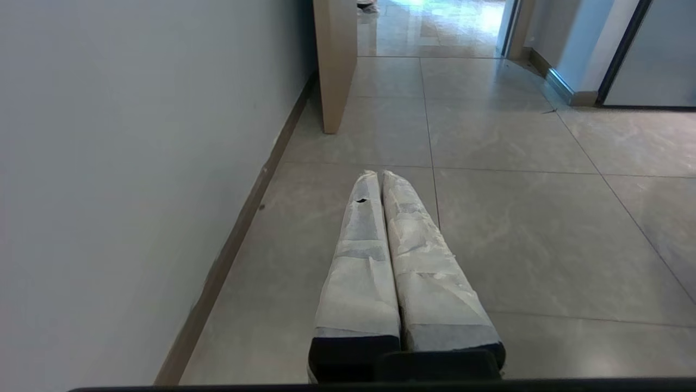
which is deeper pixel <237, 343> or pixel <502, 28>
pixel <502, 28>
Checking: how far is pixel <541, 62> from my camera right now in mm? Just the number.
2032
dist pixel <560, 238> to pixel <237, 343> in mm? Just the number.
955
